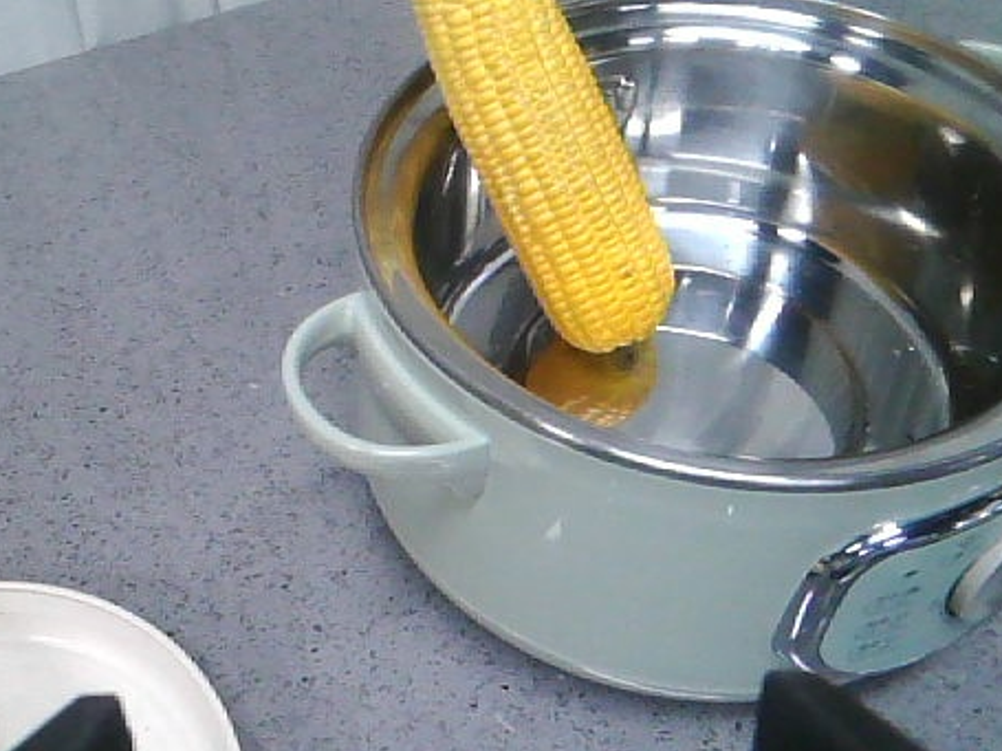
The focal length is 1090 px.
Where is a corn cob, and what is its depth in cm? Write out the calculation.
Location: (523, 95)
Endpoints: (487, 188), (616, 126)
Apparent size = sqrt((616 - 487)^2 + (188 - 126)^2) = 143 px
Actual size ≈ 4.8 cm
Depth = focal length * actual size / apparent size = 1090 * 4.8 / 143 = 36.6 cm
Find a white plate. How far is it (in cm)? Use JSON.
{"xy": [18, 648], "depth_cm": 38.1}
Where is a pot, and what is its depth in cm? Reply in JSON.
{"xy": [899, 322], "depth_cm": 41.2}
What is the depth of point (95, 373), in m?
0.48
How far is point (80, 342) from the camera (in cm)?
49.8
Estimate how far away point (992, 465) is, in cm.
28.4
